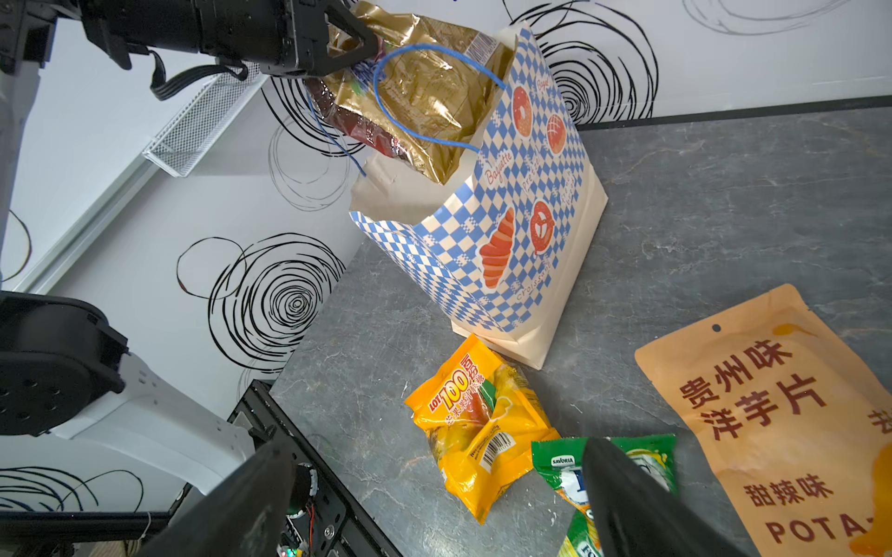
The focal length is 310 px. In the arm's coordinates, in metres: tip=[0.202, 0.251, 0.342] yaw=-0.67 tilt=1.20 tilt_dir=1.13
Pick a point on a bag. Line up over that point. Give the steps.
Bag: at (488, 238)
Going straight down, the gripper lands at: (591, 512)
Offset right in the picture ≈ -0.004 m
Offset up in the picture ≈ 0.181 m
Picture right, in the arm's axes = (cos(yaw), sin(yaw)) = (cos(-0.67), sin(-0.67)) = (0.784, -0.621)
Picture up, in the arm's axes = (-sin(yaw), cos(yaw)) = (0.621, 0.784)
Move = offset right × picture right + offset up × picture up = -0.004 × (0.784, -0.621) + 0.181 × (0.621, 0.784) = (0.109, 0.144) m
Goal = tip + move = (0.202, 0.251) + (0.109, 0.144) = (0.311, 0.395) m
Length of the move = √(0.109² + 0.144²) = 0.181 m
Lined up before moving (within 0.02 m)? 0.181 ≥ 0.02, so no
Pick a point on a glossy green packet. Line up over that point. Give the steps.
Glossy green packet: at (555, 455)
Going straight down, the gripper lands at: (591, 512)
Offset right in the picture ≈ -0.013 m
Offset up in the picture ≈ 0.042 m
Picture right, in the arm's axes = (cos(yaw), sin(yaw)) = (cos(-0.67), sin(-0.67)) = (0.784, -0.621)
Picture up, in the arm's axes = (-sin(yaw), cos(yaw)) = (0.621, 0.784)
Move = offset right × picture right + offset up × picture up = -0.013 × (0.784, -0.621) + 0.042 × (0.621, 0.784) = (0.016, 0.041) m
Goal = tip + move = (0.202, 0.251) + (0.016, 0.041) = (0.218, 0.292) m
Length of the move = √(0.016² + 0.041²) = 0.044 m
Lined up before moving (within 0.02 m)? 0.044 ≥ 0.02, so no
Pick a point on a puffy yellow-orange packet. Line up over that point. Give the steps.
Puffy yellow-orange packet: at (481, 418)
Going straight down, the gripper lands at: (591, 512)
Offset right in the picture ≈ -0.088 m
Offset up in the picture ≈ 0.084 m
Picture right, in the arm's axes = (cos(yaw), sin(yaw)) = (cos(-0.67), sin(-0.67)) = (0.784, -0.621)
Picture up, in the arm's axes = (-sin(yaw), cos(yaw)) = (0.621, 0.784)
Move = offset right × picture right + offset up × picture up = -0.088 × (0.784, -0.621) + 0.084 × (0.621, 0.784) = (-0.017, 0.121) m
Goal = tip + move = (0.202, 0.251) + (-0.017, 0.121) = (0.185, 0.372) m
Length of the move = √((-0.017)² + 0.121²) = 0.122 m
Lined up before moving (within 0.02 m)? 0.122 ≥ 0.02, so no
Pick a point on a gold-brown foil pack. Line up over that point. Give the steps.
Gold-brown foil pack: at (435, 91)
Going straight down, the gripper lands at: (591, 512)
Offset right in the picture ≈ -0.012 m
Offset up in the picture ≈ 0.297 m
Picture right, in the arm's axes = (cos(yaw), sin(yaw)) = (cos(-0.67), sin(-0.67)) = (0.784, -0.621)
Picture up, in the arm's axes = (-sin(yaw), cos(yaw)) = (0.621, 0.784)
Move = offset right × picture right + offset up × picture up = -0.012 × (0.784, -0.621) + 0.297 × (0.621, 0.784) = (0.175, 0.240) m
Goal = tip + move = (0.202, 0.251) + (0.175, 0.240) = (0.377, 0.491) m
Length of the move = √(0.175² + 0.240²) = 0.297 m
Lined up before moving (within 0.02 m)? 0.297 ≥ 0.02, so no
